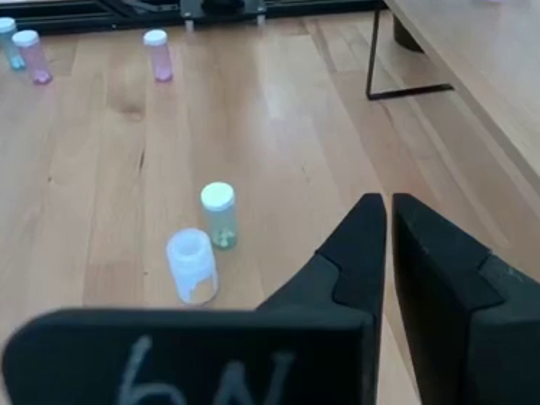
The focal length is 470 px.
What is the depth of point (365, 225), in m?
0.09
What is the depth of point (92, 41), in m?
0.67
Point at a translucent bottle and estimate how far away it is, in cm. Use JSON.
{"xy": [216, 196], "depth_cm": 38.5}
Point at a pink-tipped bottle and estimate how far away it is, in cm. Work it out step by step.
Location: (156, 36)
Endpoints: (153, 30), (162, 81)
Span in the image = sqrt((162 - 153)**2 + (81 - 30)**2) = 52 px
Real span ~ 6.7 cm
Distance from the camera = focal length * real span / span in the image = 470 * 6.7 / 52 = 60.6 cm
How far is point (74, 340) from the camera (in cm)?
3.4
